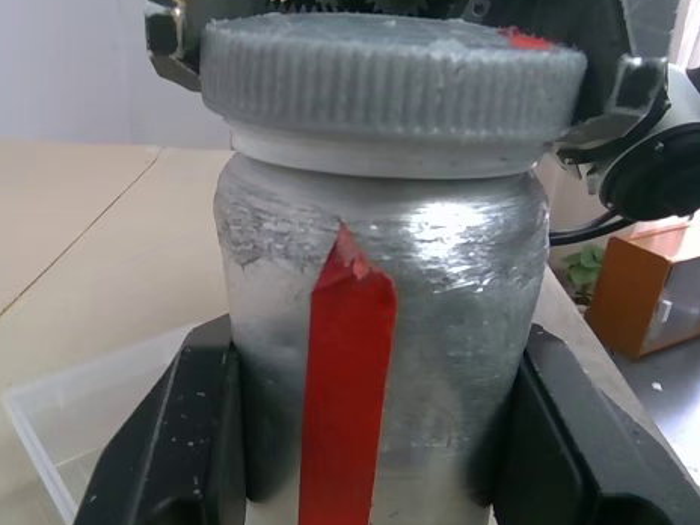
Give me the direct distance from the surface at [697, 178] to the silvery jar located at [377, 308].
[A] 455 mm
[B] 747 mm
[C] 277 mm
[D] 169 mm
[C]
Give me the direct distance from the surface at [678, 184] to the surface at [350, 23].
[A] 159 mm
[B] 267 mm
[B]
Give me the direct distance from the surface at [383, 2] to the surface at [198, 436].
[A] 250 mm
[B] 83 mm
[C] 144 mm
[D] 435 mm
[B]
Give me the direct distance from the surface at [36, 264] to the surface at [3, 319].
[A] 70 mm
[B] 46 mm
[A]
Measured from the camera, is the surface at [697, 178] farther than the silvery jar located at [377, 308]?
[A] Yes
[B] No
[A]
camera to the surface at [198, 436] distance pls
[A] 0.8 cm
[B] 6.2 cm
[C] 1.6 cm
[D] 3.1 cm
[B]
